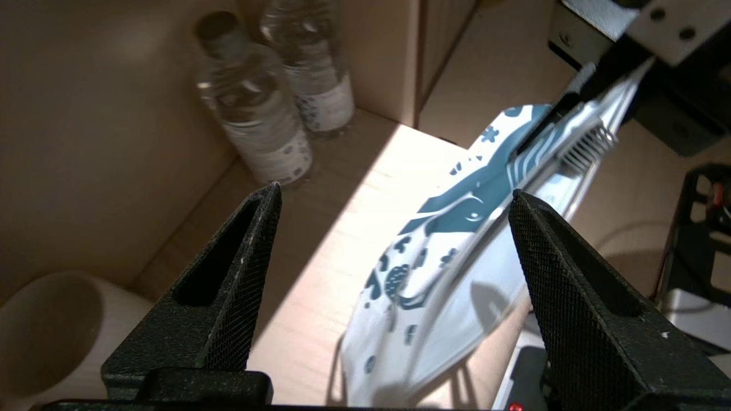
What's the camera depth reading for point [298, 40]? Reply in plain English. I'd say 32 centimeters.
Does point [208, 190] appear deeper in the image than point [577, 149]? Yes.
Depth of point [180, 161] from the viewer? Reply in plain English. 36 centimeters, roughly.
